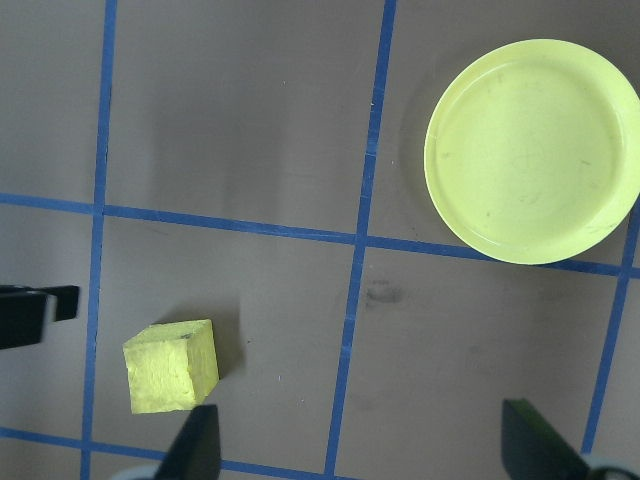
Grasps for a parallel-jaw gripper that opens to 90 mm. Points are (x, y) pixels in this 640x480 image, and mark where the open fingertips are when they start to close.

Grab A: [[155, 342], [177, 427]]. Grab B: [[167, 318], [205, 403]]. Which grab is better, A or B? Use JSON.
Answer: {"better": "B", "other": "finger_hits_object"}

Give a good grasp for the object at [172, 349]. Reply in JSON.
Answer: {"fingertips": [[144, 321], [201, 403]]}

